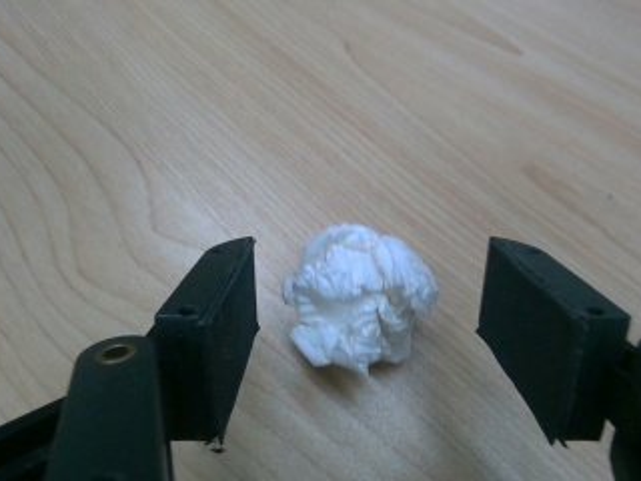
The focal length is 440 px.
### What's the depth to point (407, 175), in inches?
5.9 in.

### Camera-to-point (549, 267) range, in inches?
3.2 in.

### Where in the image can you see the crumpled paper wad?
(361, 297)

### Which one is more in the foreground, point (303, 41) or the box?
I can't tell, because I don't see any box.

